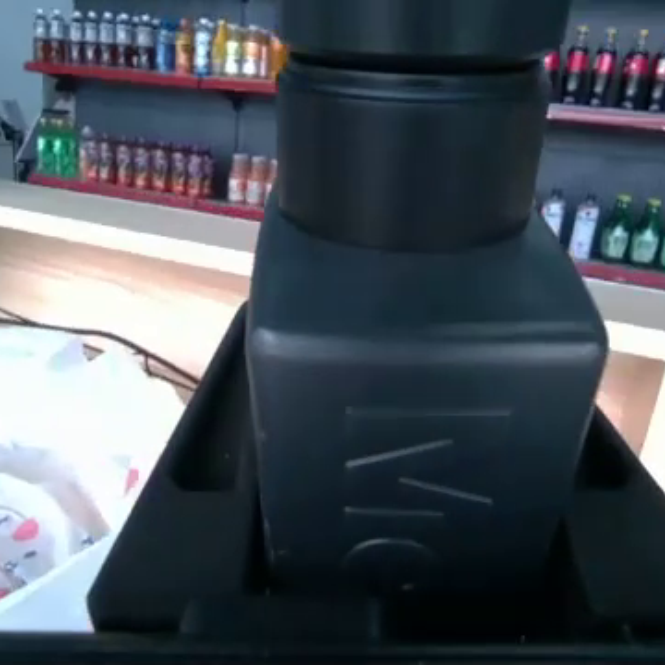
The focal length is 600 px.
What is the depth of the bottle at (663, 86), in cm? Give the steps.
Real span ~ 17.8 cm
Edges: (663, 45), (663, 111)
Apparent span = 111 - 45 = 66 px
Depth = focal length * real span / apparent span = 600 * 17.8 / 66 = 161.8 cm
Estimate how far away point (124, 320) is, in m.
0.654
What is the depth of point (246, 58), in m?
1.965
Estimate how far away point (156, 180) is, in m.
2.114
